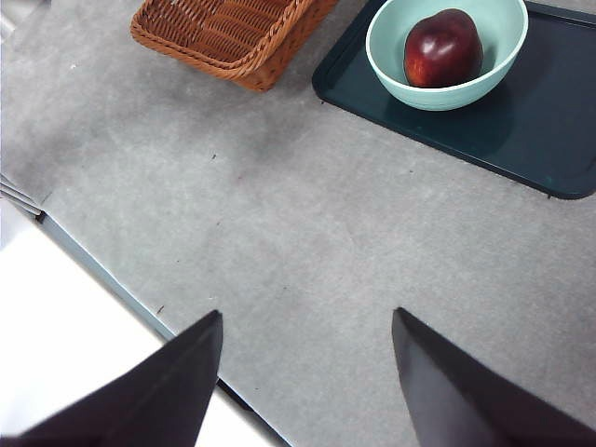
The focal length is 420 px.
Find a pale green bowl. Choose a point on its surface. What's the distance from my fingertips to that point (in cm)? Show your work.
Where the fingertips would meet: pixel (308, 323), depth ≈ 12.3 cm
Pale green bowl: pixel (387, 51), depth ≈ 36.7 cm
Forward = object depth − fingertip depth = 36.7 − 12.3 = 24.4 cm
Right of the fingertips ≈ 7.1 cm
Down from the fingertips ≈ -17.8 cm
Straight-line distance = √(forward² + right² + down²) = √(24.4² + 7.1² + (-17.8)²) = 31.0 cm
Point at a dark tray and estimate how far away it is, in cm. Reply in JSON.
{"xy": [549, 122], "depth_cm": 33.0}
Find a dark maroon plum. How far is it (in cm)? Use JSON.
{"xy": [442, 49], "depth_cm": 32.3}
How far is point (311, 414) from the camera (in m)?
0.30
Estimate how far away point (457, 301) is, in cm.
30.1
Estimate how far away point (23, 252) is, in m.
0.46
